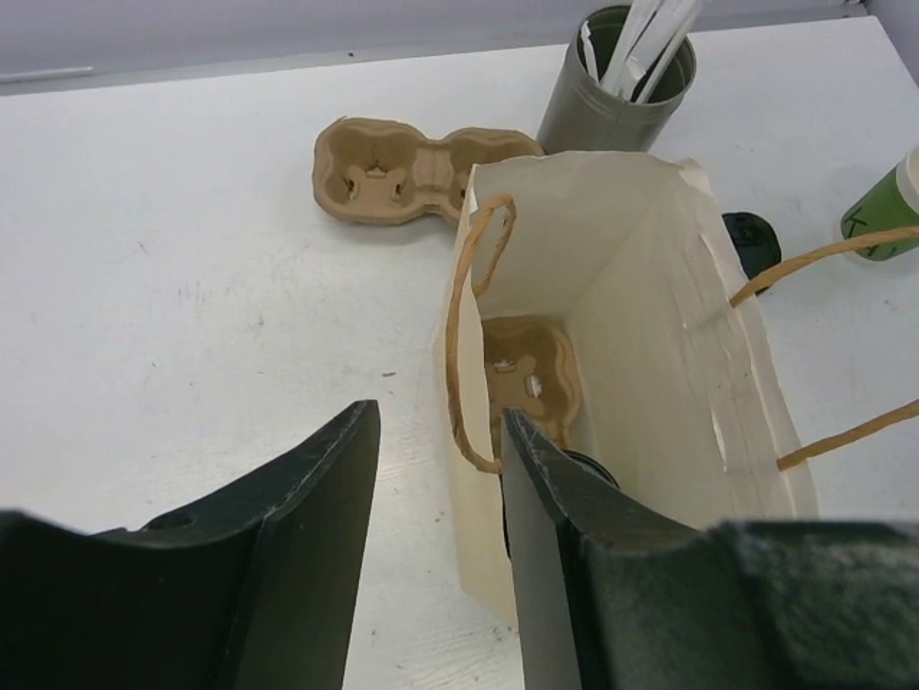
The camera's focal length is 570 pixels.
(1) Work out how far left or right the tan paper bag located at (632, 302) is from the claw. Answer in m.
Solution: right by 0.12
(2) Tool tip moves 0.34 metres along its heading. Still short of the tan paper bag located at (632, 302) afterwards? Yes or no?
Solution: No.
